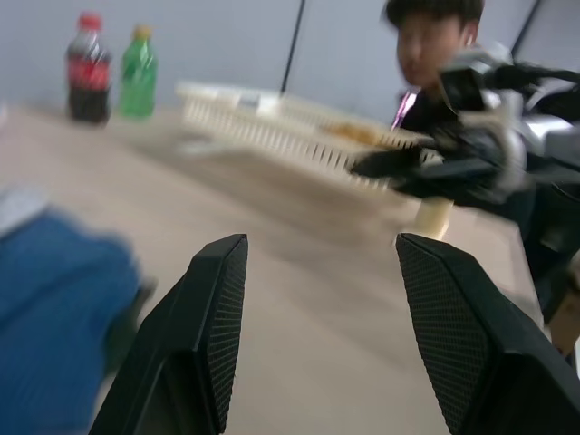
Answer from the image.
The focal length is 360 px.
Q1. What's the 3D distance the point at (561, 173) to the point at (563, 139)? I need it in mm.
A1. 29

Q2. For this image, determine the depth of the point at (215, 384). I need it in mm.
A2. 64

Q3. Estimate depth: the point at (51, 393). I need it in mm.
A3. 146

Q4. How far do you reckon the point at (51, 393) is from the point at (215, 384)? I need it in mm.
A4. 127

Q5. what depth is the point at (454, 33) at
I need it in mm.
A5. 744

